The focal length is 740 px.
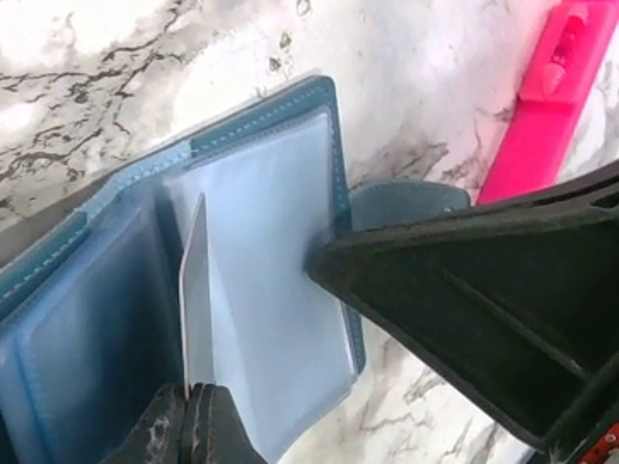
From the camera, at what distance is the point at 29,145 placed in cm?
14.9

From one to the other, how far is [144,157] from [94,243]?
1.46 inches

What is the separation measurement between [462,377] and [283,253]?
6.0 cm

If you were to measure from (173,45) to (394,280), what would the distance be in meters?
0.086

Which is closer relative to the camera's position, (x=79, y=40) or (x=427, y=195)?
(x=79, y=40)

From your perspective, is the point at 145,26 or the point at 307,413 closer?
the point at 145,26

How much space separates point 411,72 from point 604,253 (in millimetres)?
101

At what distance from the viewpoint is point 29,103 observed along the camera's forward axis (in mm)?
148

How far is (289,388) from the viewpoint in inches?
8.52

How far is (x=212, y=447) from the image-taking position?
0.102 metres

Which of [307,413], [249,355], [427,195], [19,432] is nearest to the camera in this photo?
[19,432]

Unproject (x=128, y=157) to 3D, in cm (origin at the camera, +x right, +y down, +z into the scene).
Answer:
(-4.2, -1.7, 17.0)

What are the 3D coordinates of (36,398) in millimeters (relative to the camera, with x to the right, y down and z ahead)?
(-46, 28, 119)

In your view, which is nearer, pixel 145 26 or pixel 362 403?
pixel 145 26

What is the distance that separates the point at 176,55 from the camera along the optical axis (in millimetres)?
177

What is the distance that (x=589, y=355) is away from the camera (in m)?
0.193

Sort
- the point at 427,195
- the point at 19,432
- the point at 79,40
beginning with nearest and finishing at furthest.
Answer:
the point at 19,432
the point at 79,40
the point at 427,195

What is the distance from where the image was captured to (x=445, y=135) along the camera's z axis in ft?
0.945

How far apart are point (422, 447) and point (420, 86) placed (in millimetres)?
154

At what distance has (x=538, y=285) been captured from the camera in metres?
0.195

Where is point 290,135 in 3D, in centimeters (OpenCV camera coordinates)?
(-0.6, -2.6, 20.4)

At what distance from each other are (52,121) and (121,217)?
0.082 ft

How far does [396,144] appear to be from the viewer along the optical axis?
0.858 feet
